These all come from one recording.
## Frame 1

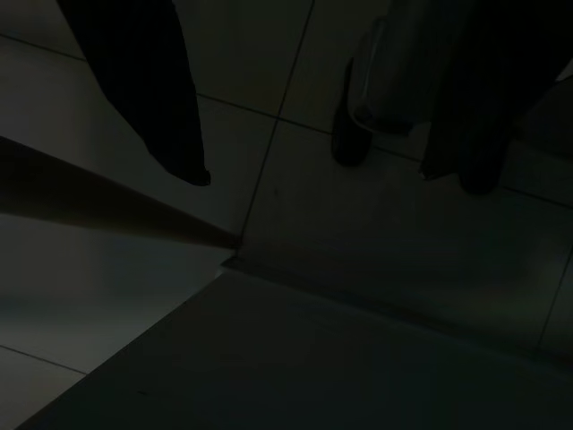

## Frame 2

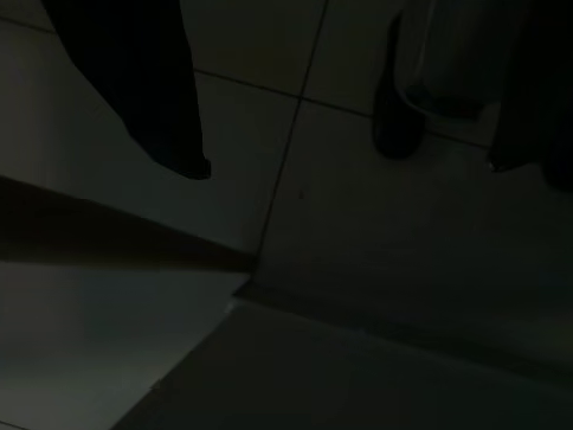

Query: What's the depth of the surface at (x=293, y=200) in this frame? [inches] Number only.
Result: 25.6
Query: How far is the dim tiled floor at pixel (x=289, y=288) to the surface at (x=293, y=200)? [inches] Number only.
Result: 4.8
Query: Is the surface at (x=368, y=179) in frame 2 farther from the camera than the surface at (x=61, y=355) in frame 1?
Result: No.
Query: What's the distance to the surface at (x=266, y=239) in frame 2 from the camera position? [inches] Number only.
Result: 25.9
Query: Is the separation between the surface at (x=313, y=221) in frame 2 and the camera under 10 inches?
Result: No.
